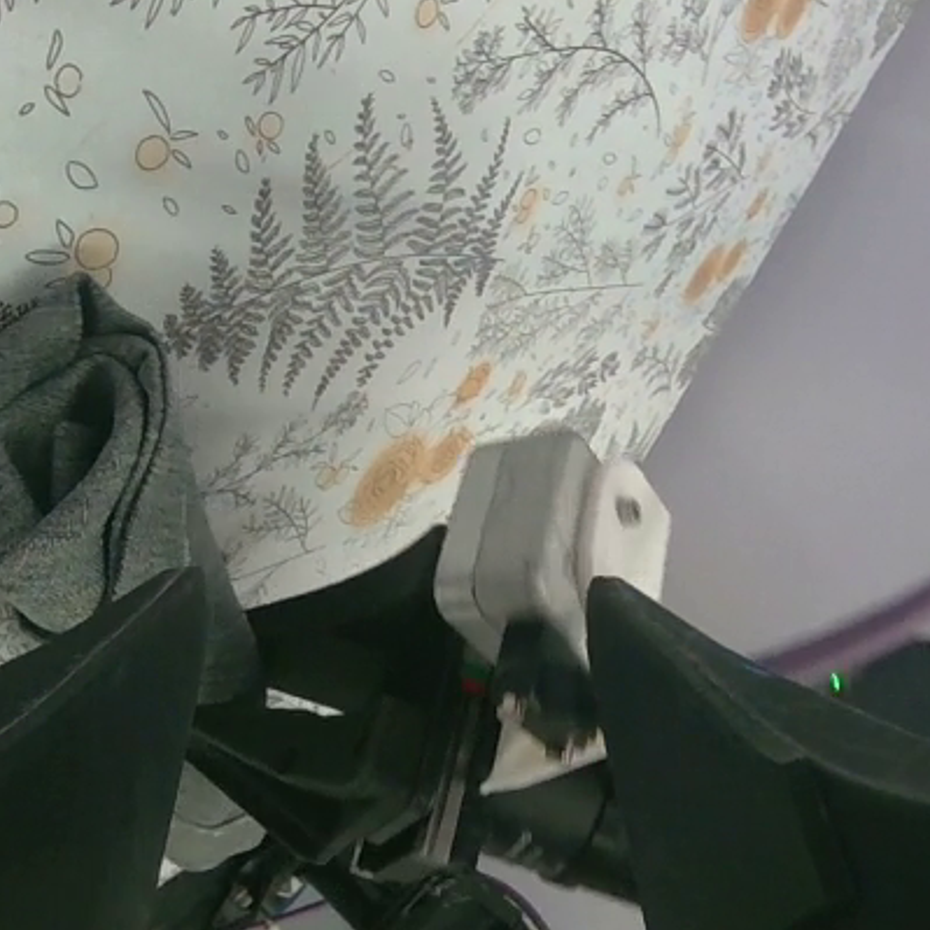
In this image, how far are the gripper's fingertips from the cloth near <71, 497>?
8.7 centimetres.
